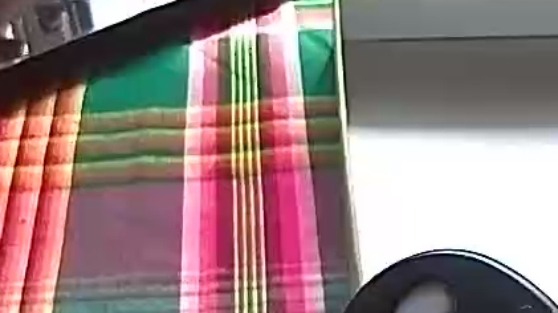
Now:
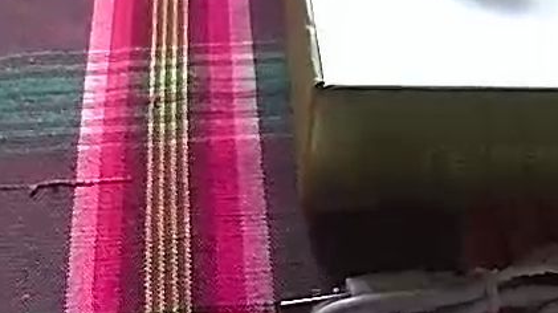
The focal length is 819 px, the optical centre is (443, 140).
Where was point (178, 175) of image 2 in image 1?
out of view
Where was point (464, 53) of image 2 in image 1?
hidden
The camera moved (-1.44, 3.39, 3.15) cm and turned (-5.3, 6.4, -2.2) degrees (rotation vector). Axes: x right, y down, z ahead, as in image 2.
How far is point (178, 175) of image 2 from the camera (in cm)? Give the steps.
Same point in image 1: out of view, so can't triangulate
Depth by eye ≈ 15.8 cm
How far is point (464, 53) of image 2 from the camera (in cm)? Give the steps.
Same point in image 1: hidden, so can't triangulate
Depth by eye ≈ 19.3 cm
